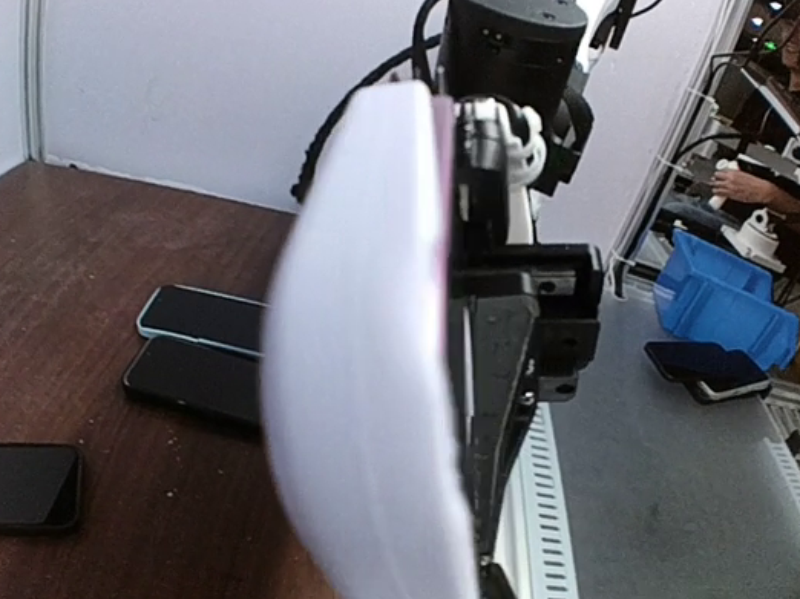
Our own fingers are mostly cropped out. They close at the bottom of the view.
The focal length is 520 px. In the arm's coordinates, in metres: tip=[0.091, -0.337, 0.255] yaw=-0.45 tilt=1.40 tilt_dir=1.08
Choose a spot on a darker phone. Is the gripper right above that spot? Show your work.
Darker phone: at (206, 382)
Spot straight below the gripper: below the picture
Gap right in the picture ≈ -0.150 m
Gap up in the picture ≈ 0.261 m
Picture right, in the arm's axes = (cos(yaw), sin(yaw)) = (cos(-0.45), sin(-0.45)) = (0.900, -0.435)
Picture up, in the arm's axes = (-sin(yaw), cos(yaw)) = (0.435, 0.900)
Move = gap right × picture right + gap up × picture up = -0.150 × (0.900, -0.435) + 0.261 × (0.435, 0.900) = (-0.021, 0.300) m
Target = tip + move = (0.091, -0.337) + (-0.021, 0.300) = (0.070, -0.037) m
Distance to move = √((-0.021)² + 0.300²) = 0.301 m
Lined up (within 0.02 m)? 0.301 ≥ 0.02, so no
